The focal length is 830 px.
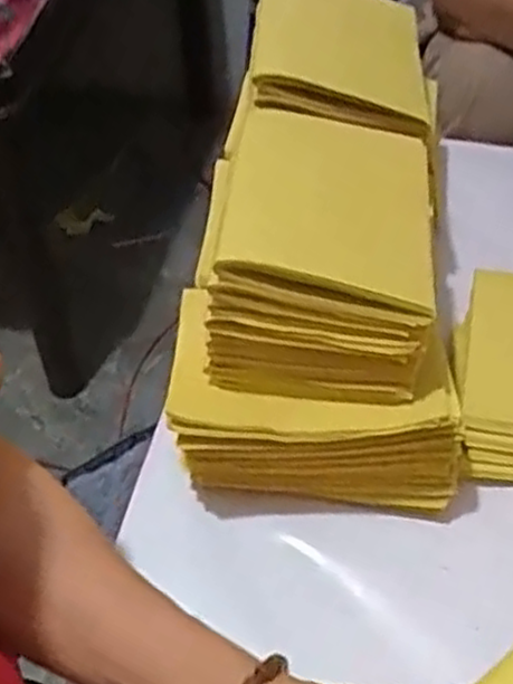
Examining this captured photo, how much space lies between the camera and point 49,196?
7.008ft

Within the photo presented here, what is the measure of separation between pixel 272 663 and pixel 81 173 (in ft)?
6.409

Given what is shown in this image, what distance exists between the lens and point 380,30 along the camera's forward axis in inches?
23.89

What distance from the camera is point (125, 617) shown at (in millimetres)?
349

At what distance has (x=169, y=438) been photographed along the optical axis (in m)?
0.518

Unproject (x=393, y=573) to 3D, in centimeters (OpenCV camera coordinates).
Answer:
(8.3, 14.0, 49.3)

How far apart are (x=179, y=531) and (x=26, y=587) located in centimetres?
17.1

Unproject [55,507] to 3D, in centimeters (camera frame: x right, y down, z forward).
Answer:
(-9.0, 7.5, 37.4)

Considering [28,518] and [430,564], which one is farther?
[430,564]

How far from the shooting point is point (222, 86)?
6.993ft

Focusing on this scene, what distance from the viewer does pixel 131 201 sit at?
2148 mm

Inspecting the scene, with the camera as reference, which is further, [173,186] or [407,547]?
[173,186]

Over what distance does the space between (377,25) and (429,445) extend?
1.055 ft

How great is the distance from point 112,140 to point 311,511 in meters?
1.783

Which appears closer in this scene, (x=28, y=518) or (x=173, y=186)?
(x=28, y=518)

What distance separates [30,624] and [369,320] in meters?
0.217

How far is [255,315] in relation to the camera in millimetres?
438

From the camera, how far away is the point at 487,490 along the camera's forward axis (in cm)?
53.0

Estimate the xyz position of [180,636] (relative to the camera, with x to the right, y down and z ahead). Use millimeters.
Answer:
(-32, 124, 347)

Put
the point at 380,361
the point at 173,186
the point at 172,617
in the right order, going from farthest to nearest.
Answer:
the point at 173,186, the point at 380,361, the point at 172,617

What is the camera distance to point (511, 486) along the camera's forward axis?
1.743 feet

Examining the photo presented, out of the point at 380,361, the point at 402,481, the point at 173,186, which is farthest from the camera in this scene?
the point at 173,186

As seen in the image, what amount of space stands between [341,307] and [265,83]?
0.612 ft
